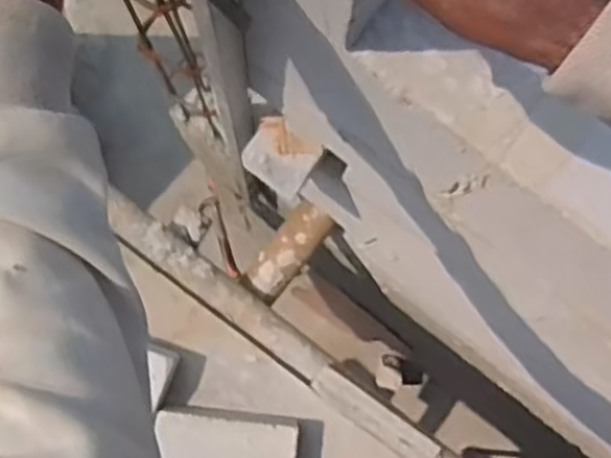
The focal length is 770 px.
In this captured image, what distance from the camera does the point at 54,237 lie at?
311mm

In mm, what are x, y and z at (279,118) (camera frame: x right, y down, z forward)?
(-31, -129, 888)

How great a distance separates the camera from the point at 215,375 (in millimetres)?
1208

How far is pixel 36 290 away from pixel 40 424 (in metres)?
0.050

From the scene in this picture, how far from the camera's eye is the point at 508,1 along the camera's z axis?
29.0 centimetres

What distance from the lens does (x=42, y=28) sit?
1.054 ft

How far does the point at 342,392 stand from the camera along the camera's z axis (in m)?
1.218

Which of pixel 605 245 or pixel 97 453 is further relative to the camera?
pixel 605 245

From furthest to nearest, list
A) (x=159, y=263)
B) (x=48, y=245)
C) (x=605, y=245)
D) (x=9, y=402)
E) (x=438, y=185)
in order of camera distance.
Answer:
(x=159, y=263), (x=438, y=185), (x=605, y=245), (x=48, y=245), (x=9, y=402)

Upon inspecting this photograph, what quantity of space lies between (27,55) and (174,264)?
3.019 ft

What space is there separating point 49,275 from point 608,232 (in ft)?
1.330

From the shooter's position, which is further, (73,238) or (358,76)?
(358,76)

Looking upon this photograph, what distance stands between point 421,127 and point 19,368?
0.398 m

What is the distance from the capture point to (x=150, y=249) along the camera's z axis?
1.225 metres

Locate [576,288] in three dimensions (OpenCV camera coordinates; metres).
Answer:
(0.239, 0.051, 0.700)

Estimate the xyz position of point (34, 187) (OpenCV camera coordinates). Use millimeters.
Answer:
(-109, -17, 308)

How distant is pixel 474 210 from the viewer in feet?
2.327

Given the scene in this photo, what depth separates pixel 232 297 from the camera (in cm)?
122.9

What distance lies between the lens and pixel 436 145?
24.32 inches

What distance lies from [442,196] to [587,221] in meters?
0.189

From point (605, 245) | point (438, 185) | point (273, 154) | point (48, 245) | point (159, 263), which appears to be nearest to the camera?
point (48, 245)

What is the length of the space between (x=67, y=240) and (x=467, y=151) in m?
0.342

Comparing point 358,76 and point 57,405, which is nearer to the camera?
point 57,405
